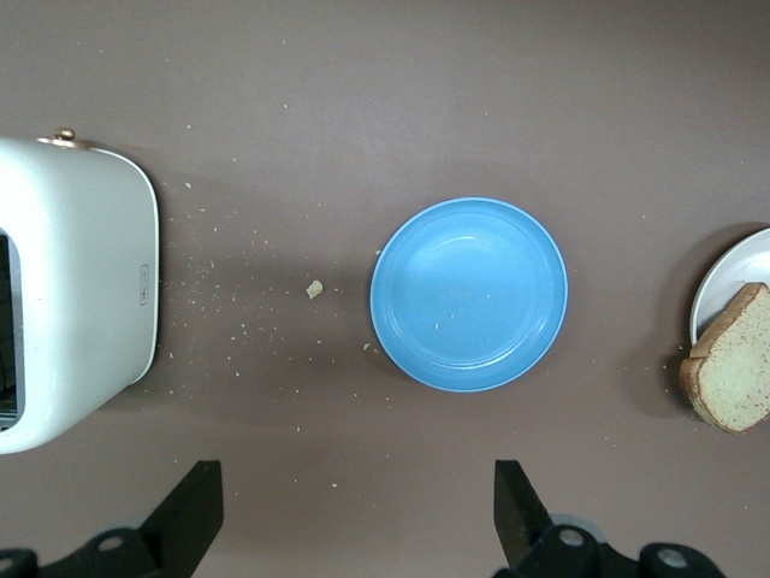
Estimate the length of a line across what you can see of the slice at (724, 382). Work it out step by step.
Physical span ≈ 12.1 cm
Endpoints: (724, 311), (724, 430)
Span in pixels = 430 - 311 = 119 px
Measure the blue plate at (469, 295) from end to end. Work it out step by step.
Physical span ≈ 19.9 cm
Endpoints: (371, 295), (567, 295)
Span in pixels = 567 - 371 = 196 px
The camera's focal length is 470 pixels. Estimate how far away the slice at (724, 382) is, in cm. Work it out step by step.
Distance from the camera = focal length * physical span / span in pixels = 470 * 12.1 / 119 = 47.8 cm
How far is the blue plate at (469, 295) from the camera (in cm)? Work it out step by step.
Distance from the camera = focal length * physical span / span in pixels = 470 * 19.9 / 196 = 47.7 cm
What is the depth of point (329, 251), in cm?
47.0
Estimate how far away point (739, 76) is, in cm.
45.5
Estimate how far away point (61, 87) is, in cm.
42.6
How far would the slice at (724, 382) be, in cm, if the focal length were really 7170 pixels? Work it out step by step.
Distance from the camera = focal length * physical span / span in pixels = 7170 * 12.1 / 119 = 729.1 cm
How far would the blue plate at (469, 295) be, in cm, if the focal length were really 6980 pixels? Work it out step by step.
Distance from the camera = focal length * physical span / span in pixels = 6980 * 19.9 / 196 = 708.7 cm
